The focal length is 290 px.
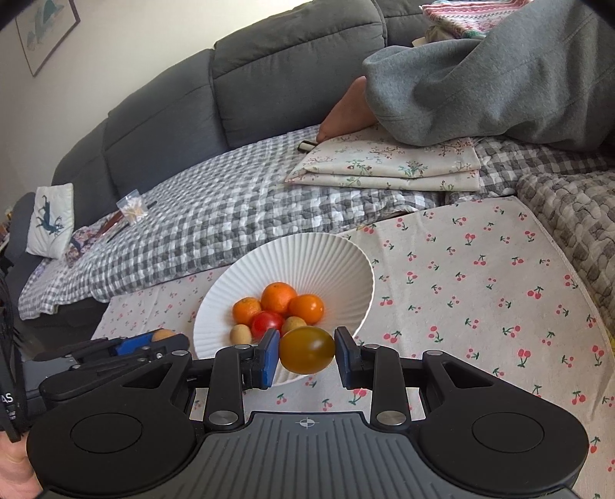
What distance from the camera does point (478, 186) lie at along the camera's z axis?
12.88 inches

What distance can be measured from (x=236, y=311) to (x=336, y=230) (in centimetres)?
17.8

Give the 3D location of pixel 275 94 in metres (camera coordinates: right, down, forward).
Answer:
(-0.097, -0.506, 0.737)

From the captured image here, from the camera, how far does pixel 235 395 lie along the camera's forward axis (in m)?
0.07

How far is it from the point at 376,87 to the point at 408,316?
13.73 inches

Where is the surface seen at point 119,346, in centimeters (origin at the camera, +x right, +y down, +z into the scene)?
(-17.7, 7.6, 21.8)

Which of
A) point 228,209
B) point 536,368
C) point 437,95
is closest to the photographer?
point 536,368

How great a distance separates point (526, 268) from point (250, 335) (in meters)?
0.30

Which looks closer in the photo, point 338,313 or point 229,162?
point 338,313

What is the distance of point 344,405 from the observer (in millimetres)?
231

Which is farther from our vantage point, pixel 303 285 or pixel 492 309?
pixel 303 285

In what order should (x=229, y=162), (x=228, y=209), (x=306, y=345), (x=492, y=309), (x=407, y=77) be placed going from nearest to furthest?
(x=306, y=345), (x=492, y=309), (x=407, y=77), (x=228, y=209), (x=229, y=162)

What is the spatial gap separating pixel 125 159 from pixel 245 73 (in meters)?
0.61

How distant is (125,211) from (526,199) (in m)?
0.86

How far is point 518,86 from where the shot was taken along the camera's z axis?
26.3 cm

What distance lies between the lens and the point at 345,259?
0.32m

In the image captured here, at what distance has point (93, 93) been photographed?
946 millimetres

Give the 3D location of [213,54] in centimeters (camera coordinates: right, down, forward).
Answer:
(-35.7, -79.4, 81.8)

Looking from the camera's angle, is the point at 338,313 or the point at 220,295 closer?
the point at 338,313

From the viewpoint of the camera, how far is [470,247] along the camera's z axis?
0.966 ft

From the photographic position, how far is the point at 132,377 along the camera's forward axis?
70mm

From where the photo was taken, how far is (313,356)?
0.13m

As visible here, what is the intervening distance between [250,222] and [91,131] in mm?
1280
